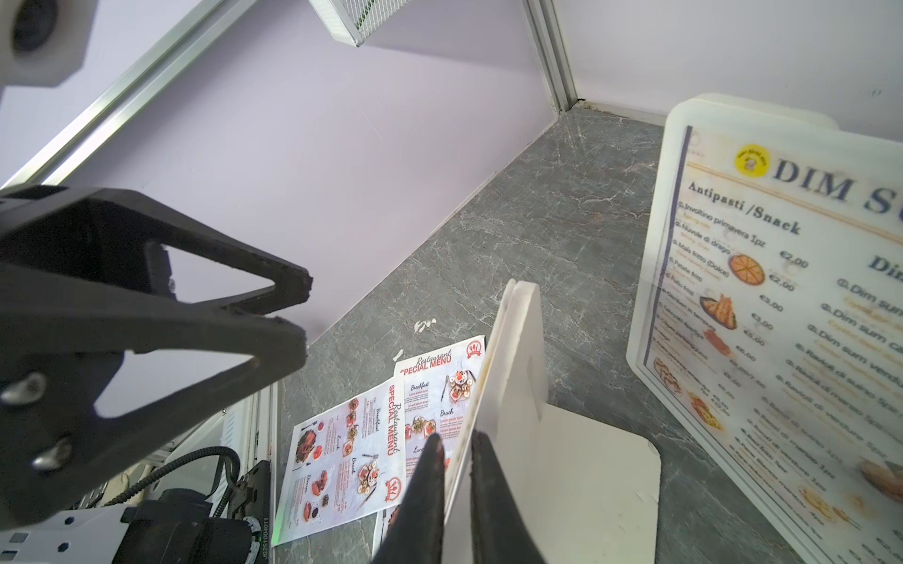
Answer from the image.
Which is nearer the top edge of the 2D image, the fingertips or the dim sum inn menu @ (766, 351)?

The dim sum inn menu @ (766, 351) is closer to the top edge than the fingertips.

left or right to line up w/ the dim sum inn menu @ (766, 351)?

Right, I think.

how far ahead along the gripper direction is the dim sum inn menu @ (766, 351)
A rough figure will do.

6 centimeters.

